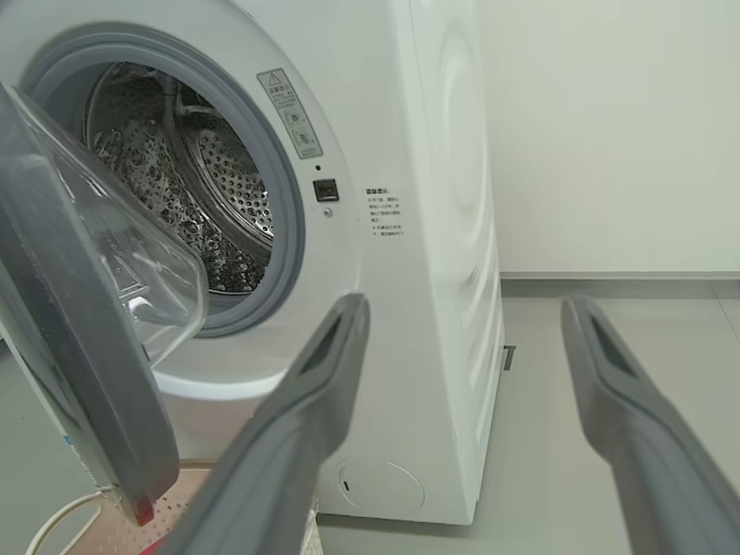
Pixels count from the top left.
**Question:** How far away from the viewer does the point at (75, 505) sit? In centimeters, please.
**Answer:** 58.7 cm

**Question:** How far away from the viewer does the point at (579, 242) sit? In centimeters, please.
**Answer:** 99.3 cm

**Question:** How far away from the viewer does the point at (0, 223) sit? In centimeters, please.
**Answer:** 26.0 cm

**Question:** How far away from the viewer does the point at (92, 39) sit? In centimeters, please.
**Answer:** 47.3 cm

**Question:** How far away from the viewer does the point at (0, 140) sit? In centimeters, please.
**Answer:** 26.9 cm

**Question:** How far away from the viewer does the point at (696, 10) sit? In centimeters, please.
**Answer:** 74.2 cm

